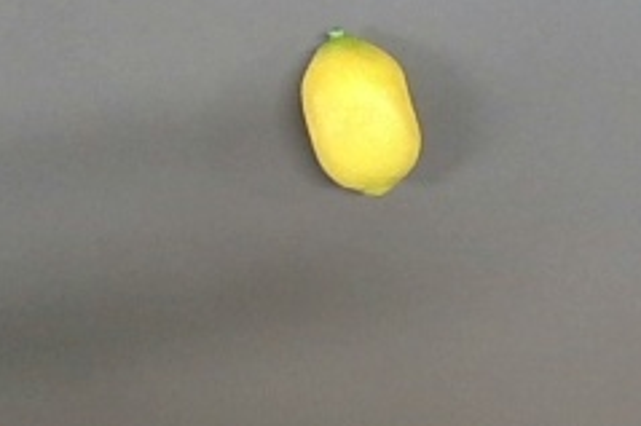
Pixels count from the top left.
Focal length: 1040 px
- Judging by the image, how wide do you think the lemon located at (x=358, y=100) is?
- approx. 5 centimeters
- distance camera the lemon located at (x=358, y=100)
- approx. 55 centimeters
